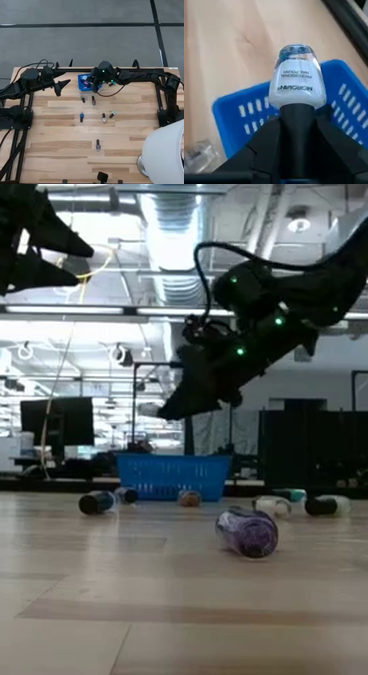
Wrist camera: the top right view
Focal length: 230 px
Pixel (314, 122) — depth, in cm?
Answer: About 9.7 cm.
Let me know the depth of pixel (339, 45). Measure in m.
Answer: About 0.290 m.
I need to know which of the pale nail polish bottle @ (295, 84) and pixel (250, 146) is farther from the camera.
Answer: The pale nail polish bottle @ (295, 84).
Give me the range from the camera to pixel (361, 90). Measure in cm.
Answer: About 18.0 cm.
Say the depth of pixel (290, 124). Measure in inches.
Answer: About 3.8 in.
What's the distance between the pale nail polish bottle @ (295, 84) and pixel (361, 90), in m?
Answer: About 0.095 m.
